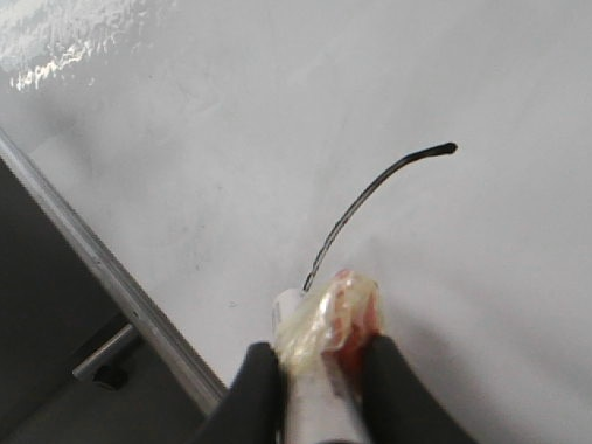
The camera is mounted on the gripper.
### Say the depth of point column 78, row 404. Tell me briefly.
The depth is 144 cm.

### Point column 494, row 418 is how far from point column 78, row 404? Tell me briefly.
approx 144 cm

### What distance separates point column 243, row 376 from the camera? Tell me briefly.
It's roughly 10 cm from the lens.

